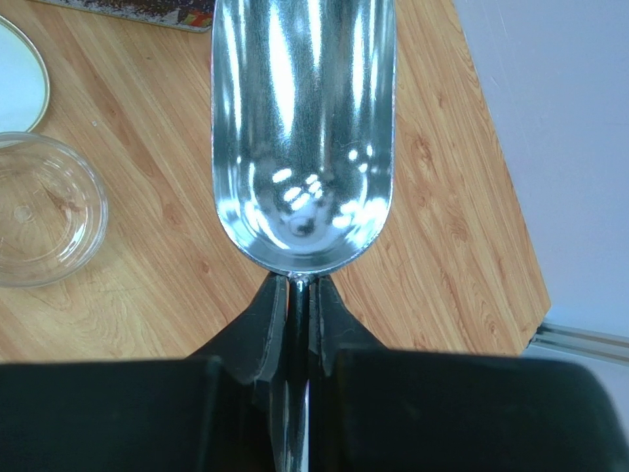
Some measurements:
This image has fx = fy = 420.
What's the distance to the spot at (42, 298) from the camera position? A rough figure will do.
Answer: 269 mm
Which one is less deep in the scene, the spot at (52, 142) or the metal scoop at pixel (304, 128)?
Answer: the metal scoop at pixel (304, 128)
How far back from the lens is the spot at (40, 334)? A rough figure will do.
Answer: 269 mm
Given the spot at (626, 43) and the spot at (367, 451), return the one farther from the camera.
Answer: the spot at (626, 43)
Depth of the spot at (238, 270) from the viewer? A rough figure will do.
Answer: 357 mm
